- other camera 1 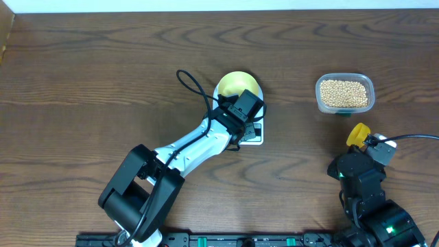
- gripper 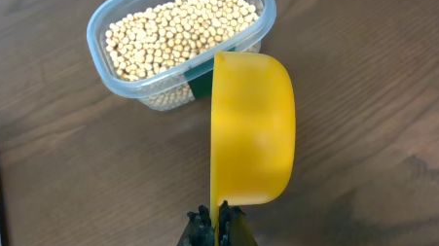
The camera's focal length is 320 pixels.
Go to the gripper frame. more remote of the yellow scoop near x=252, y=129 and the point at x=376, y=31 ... point at x=376, y=31
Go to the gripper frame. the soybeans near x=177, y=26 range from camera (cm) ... 29.0
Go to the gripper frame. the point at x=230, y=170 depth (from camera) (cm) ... 10.2
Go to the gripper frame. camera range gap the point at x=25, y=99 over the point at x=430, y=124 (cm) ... 8.8
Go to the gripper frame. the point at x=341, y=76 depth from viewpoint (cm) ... 30.1
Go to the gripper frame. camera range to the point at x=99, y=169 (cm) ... 29.8
